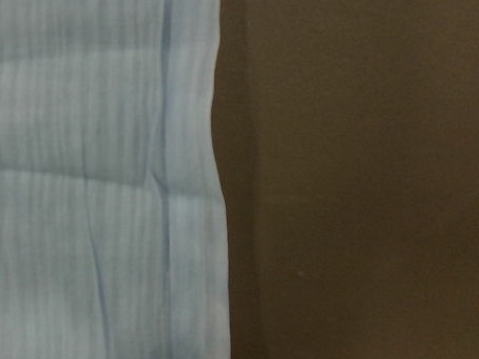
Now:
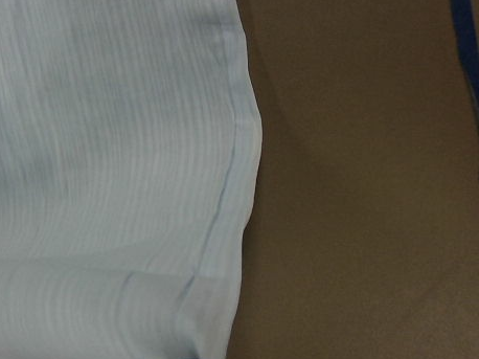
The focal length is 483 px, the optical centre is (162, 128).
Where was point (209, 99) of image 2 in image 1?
out of view
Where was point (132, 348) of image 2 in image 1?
out of view
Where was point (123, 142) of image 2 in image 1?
out of view
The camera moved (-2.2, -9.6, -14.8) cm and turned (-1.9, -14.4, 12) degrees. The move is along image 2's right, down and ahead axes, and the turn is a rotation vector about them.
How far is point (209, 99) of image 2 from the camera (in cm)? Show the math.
In image 1: out of view, so can't triangulate
Estimated depth ≈ 29.2 cm
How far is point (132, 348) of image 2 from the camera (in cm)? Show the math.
In image 1: out of view, so can't triangulate
Estimated depth ≈ 17.9 cm
